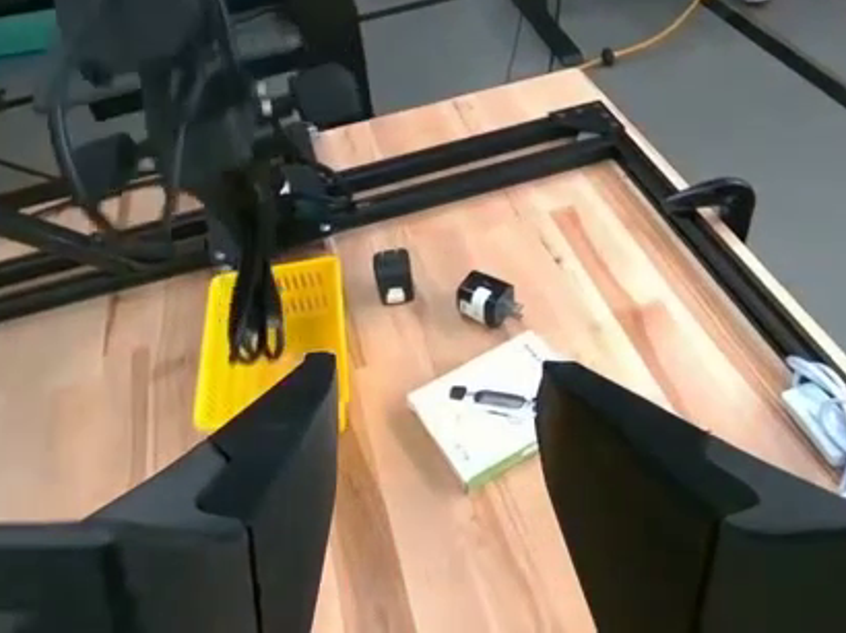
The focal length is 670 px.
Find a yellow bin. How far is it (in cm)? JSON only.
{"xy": [234, 384], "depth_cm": 54.5}
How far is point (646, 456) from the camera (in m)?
0.070
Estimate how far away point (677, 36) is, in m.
2.471
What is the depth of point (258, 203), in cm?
44.5
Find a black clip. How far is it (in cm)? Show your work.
Location: (725, 192)
Endpoints: (687, 188), (752, 214)
Apparent size = sqrt((752 - 687)^2 + (214 - 188)^2) = 70 px
Real size ≈ 6.6 cm
Depth = focal length * real size / apparent size = 670 * 6.6 / 70 = 63.2 cm
